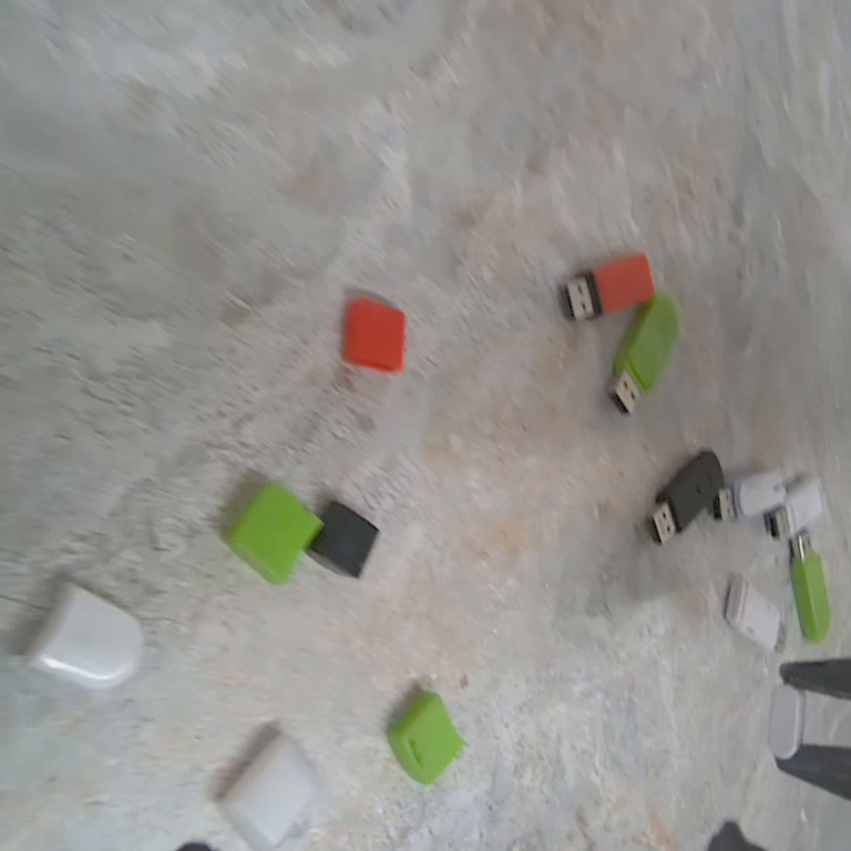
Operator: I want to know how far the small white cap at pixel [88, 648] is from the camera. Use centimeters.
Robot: 15.2
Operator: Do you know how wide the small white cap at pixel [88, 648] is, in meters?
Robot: 0.019
